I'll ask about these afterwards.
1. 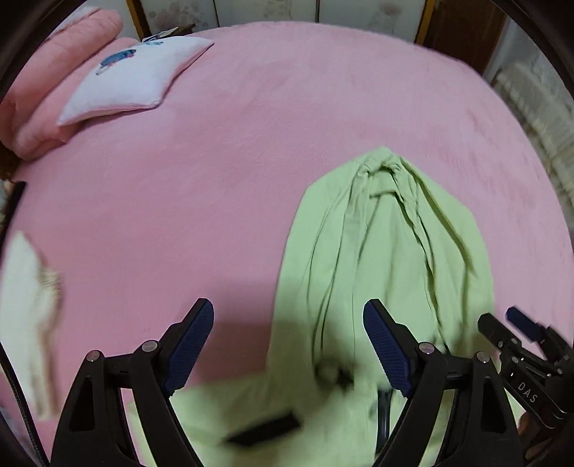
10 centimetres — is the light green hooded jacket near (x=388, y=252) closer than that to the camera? no
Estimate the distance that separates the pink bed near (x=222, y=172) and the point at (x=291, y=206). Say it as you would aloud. ten centimetres
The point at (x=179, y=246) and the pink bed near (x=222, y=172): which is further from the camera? the pink bed near (x=222, y=172)
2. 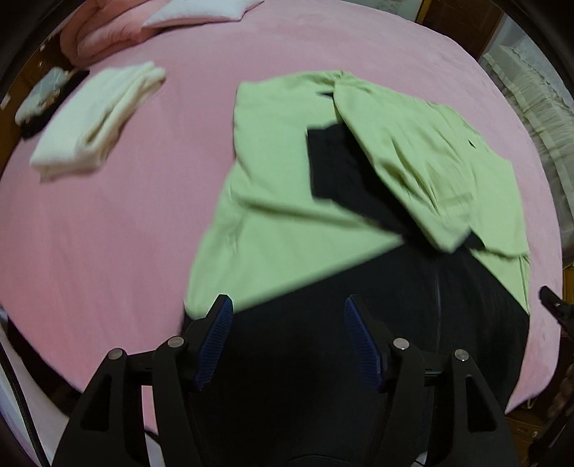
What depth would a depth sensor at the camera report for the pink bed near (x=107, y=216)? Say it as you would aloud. twenty-two centimetres
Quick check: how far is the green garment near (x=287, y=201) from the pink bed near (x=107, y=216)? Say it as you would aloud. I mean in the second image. twenty-four centimetres
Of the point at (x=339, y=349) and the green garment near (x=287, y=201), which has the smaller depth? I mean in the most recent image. the point at (x=339, y=349)
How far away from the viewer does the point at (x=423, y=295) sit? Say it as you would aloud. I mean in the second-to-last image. nineteen centimetres
